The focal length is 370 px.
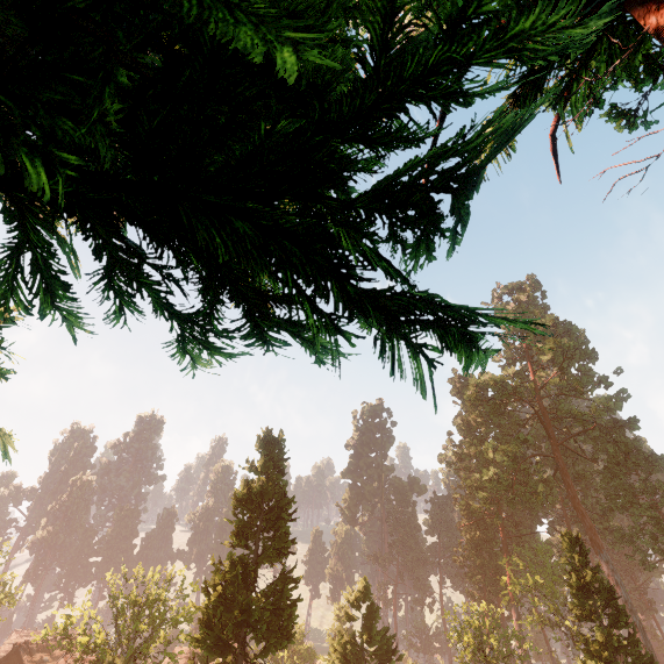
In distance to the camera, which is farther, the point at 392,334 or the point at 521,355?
the point at 521,355

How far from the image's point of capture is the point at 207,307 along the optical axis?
8.30 feet

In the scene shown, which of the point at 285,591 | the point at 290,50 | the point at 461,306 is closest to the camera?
the point at 290,50

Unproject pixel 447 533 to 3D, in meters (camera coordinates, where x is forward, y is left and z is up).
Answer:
(70.10, -21.81, -37.92)

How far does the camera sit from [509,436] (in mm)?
56150

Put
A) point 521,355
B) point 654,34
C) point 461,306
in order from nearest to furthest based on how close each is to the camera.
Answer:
point 461,306
point 654,34
point 521,355

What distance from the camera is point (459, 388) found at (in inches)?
2363

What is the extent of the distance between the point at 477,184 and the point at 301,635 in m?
61.3

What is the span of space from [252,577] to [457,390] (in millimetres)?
45142

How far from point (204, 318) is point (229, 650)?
2967 cm

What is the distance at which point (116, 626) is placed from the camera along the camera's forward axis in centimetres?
3028

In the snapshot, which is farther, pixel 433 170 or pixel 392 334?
pixel 392 334

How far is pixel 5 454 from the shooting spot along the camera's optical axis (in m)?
3.94

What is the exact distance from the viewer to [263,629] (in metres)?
22.0

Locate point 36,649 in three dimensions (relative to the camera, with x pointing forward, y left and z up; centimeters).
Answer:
(4251, 3269, -3520)

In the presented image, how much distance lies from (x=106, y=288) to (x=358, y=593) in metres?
40.6

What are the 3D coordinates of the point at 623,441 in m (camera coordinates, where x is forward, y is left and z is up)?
(44.69, -35.67, -13.33)

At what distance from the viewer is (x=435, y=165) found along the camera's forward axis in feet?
7.28

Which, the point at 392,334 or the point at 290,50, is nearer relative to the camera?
the point at 290,50

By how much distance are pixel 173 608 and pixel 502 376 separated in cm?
4436

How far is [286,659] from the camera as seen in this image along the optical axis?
144 feet

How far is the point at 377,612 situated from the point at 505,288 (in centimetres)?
5118

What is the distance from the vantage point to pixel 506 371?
55.3 metres
